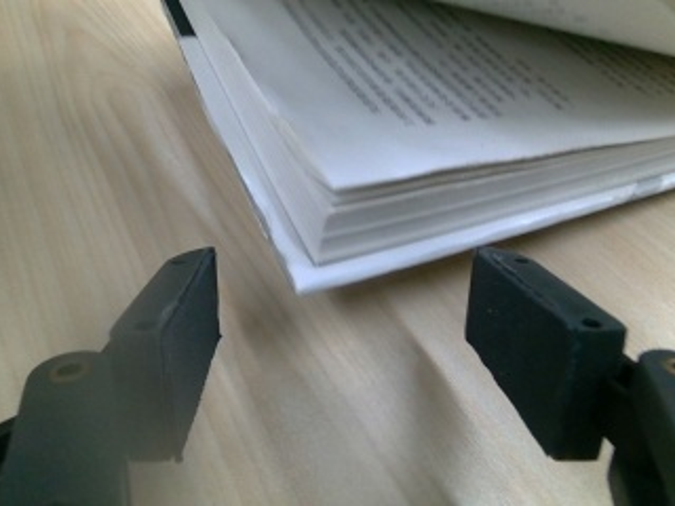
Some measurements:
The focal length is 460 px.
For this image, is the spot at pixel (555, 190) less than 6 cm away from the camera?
no

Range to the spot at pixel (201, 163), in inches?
6.3 in

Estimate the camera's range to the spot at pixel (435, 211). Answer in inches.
4.6 in

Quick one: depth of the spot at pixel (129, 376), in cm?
6.4 cm

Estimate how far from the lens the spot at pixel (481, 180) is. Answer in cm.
11.8 cm

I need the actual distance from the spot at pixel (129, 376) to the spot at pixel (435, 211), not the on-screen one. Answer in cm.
8.1 cm

